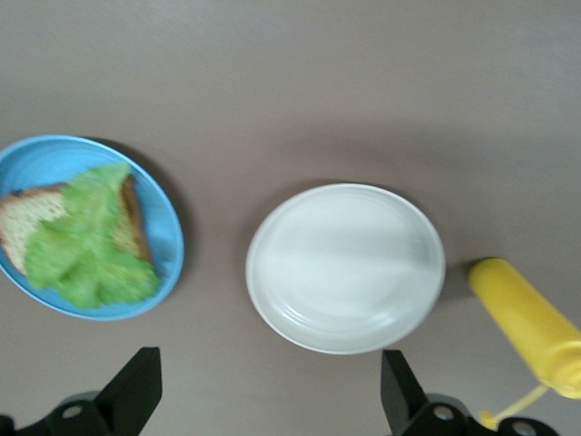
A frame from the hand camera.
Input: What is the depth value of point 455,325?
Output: 0.431 metres
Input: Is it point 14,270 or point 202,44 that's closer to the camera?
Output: Point 202,44
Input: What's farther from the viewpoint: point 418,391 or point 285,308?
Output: Point 285,308
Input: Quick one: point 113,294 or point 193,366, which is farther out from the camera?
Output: Point 193,366
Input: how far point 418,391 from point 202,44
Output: 0.319 metres
